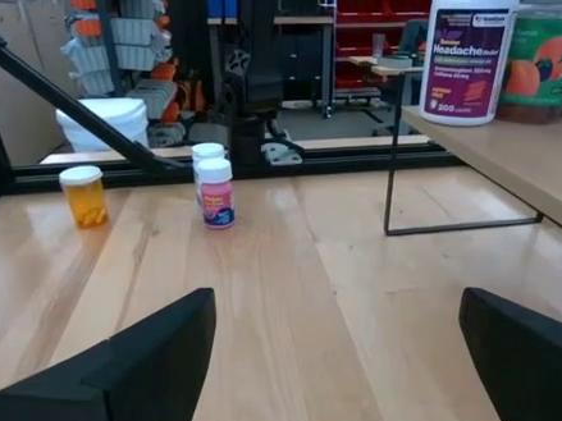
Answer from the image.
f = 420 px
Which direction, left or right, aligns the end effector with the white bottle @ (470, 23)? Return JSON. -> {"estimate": "right"}
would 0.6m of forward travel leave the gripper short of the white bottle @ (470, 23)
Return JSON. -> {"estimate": false}
